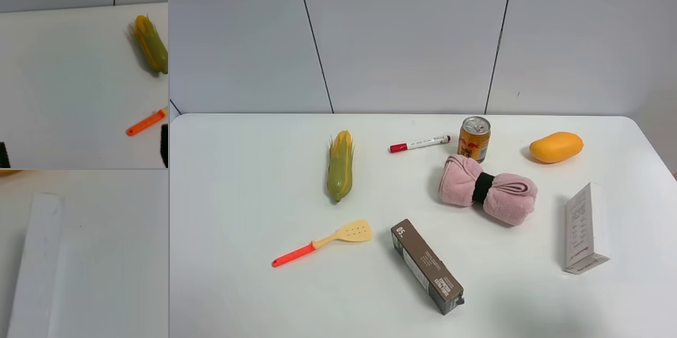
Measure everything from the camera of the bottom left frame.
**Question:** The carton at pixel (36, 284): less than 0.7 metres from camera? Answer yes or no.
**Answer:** Yes.

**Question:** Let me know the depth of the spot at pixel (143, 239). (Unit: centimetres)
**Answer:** 47.0

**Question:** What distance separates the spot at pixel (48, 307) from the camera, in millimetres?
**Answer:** 346

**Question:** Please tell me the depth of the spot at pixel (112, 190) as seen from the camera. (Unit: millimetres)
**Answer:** 518

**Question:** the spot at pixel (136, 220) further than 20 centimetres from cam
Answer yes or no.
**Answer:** Yes.

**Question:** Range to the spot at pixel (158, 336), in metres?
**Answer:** 0.403

